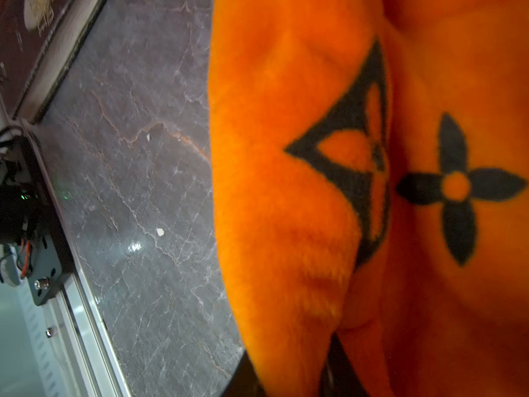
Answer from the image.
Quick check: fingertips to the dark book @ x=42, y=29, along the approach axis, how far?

0.235 m.

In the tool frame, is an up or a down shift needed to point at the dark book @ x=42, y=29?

Up.

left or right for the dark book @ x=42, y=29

Left.

